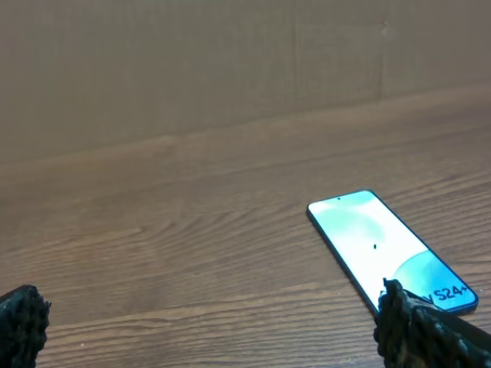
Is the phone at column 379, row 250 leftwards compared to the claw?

No

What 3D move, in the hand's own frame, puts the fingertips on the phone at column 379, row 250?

0.144 m right, 0.120 m down and 0.179 m forward

